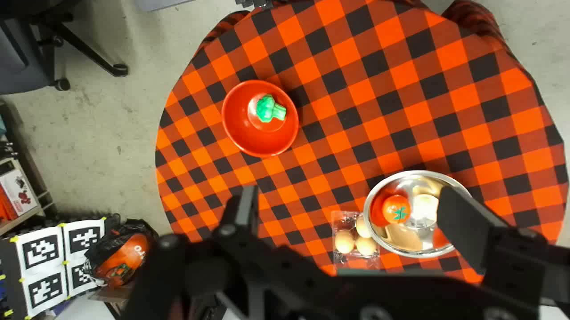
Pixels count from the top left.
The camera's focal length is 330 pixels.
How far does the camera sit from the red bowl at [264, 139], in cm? 71.0
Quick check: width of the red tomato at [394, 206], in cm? 5.5
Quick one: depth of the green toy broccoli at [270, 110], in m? 0.624
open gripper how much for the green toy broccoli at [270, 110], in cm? 5.4
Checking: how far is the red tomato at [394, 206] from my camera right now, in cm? 65.2
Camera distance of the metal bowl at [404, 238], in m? 0.687
